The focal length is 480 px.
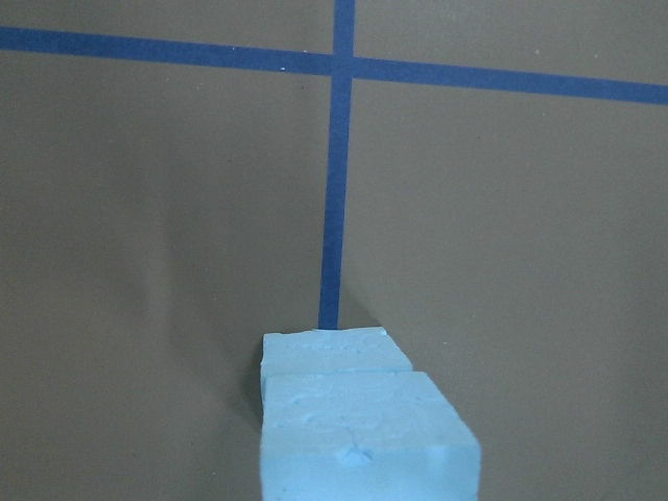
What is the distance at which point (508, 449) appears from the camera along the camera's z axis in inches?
10.31

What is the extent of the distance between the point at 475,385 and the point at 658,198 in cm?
14.0

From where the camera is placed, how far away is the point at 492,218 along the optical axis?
248 mm

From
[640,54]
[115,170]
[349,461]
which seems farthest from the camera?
[640,54]

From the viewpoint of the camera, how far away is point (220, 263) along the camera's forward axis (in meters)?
0.235

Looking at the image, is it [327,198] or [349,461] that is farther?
[327,198]

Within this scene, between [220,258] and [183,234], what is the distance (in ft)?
0.069

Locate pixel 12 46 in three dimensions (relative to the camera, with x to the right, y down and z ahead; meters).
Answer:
(-0.143, -0.092, 0.214)

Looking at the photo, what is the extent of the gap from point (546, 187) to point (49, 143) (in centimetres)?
24.1

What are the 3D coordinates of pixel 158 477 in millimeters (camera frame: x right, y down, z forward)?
(-87, 112, 241)

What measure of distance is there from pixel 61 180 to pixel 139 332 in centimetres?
7.9

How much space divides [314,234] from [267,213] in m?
0.025

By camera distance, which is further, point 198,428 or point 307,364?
point 198,428

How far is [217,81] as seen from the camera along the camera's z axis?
0.226 metres

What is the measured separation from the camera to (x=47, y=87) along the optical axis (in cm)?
21.7

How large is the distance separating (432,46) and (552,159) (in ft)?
0.275

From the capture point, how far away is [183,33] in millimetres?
221

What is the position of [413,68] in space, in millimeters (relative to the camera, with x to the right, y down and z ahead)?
(39, -89, 235)

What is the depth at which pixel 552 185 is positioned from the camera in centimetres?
25.0

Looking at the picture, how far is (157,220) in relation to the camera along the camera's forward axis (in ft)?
0.752

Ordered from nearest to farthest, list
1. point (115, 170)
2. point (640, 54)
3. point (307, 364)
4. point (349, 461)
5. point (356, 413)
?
point (349, 461), point (356, 413), point (307, 364), point (115, 170), point (640, 54)

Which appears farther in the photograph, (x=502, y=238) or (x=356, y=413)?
(x=502, y=238)

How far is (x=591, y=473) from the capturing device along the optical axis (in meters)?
0.269
